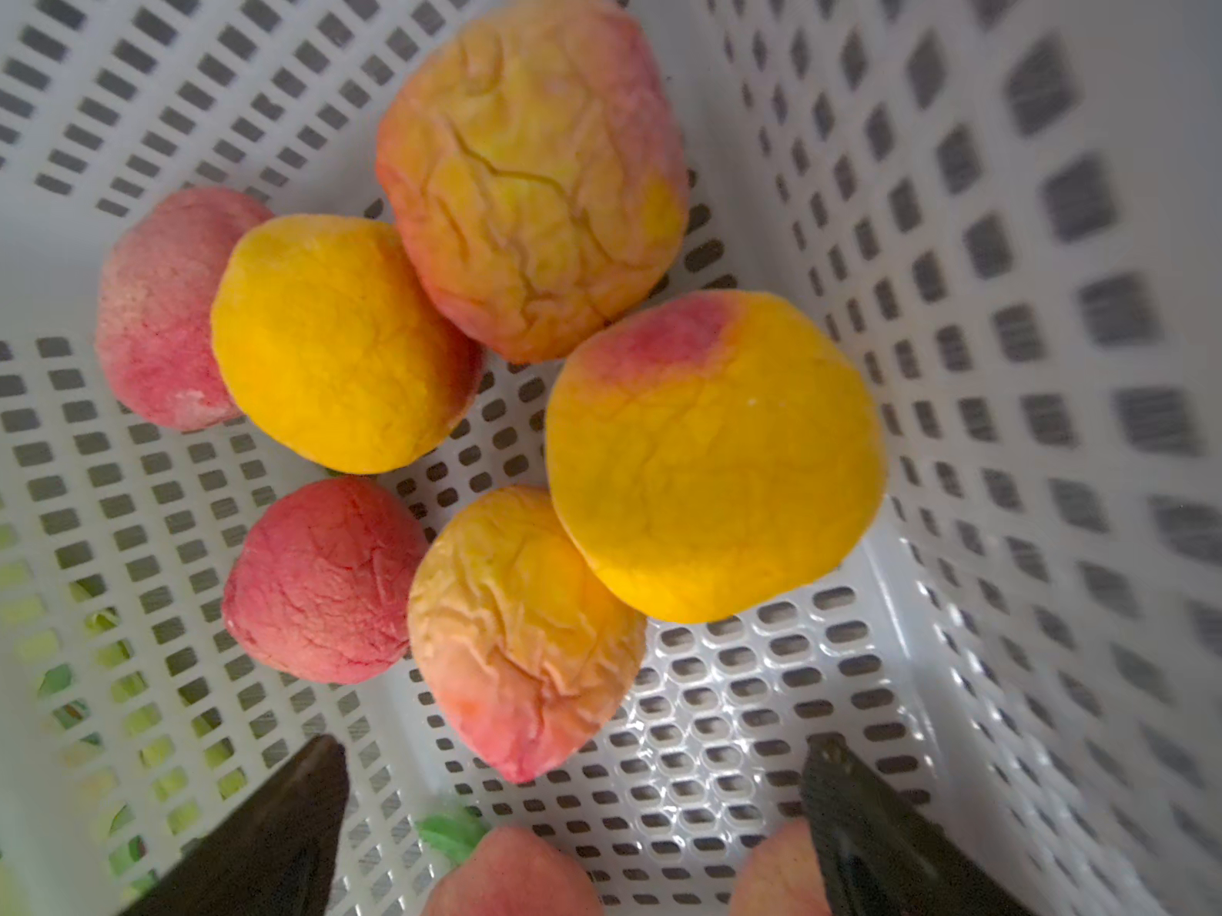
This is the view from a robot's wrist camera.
1. In a Cartesian frame with y pointing up over the image, would subtracting the y of the peach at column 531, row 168 from the y of the orange-yellow fruit at column 716, row 440 give a negative or positive number?
negative
2. Does nudging the orange-yellow fruit at column 716, row 440 toward the right edge of the picture mean closing in on the peach sideways?
no
3. Suppose a coordinate system puts the peach at a lower x than the orange-yellow fruit at column 716, row 440. Toward which image side, left or right, does x increase?
right
4. If a scanner read this picture from top to bottom, which of the peach or the orange-yellow fruit at column 716, row 440 would get scanned first?
the peach
5. Which side edge of the image is the white basket at column 1044, row 194 close to, left or right?
right
